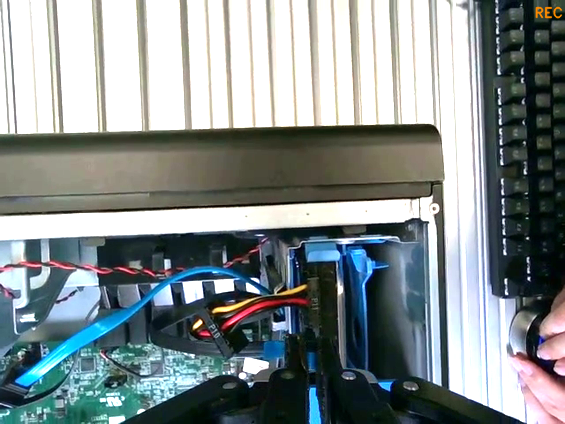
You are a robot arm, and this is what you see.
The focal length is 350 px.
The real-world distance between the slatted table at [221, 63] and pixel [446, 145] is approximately 23.5 centimeters.
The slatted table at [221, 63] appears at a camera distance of 32.7 centimeters.
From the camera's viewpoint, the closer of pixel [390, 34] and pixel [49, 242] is pixel [49, 242].
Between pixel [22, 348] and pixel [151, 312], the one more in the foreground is pixel [151, 312].
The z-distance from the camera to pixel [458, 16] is 34.4 centimeters.
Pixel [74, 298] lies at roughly 30.4 centimeters from the camera.
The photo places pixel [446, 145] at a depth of 34.5 centimeters.
